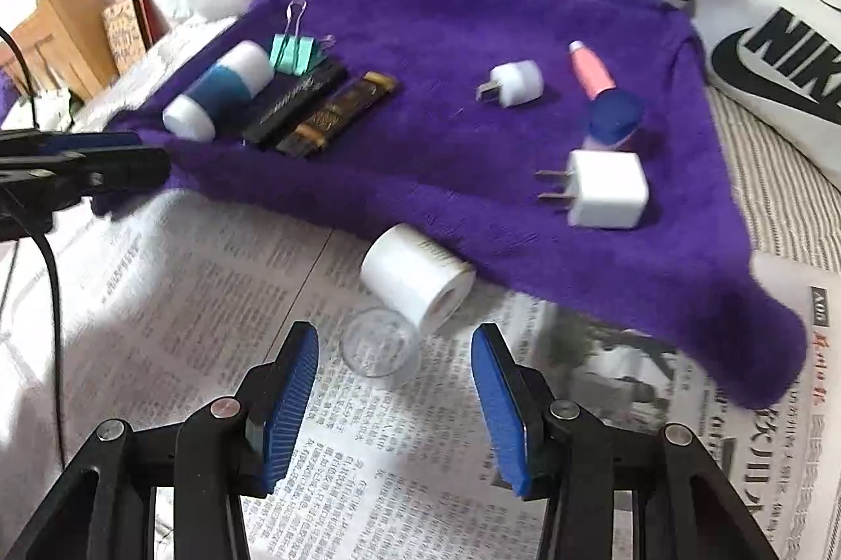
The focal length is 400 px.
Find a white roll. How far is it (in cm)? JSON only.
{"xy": [406, 268], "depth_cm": 13.4}
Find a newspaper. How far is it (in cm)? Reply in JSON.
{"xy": [392, 525], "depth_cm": 10.7}
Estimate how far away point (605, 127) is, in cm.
14.8
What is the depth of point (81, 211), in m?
0.23
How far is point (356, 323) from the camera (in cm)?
15.5
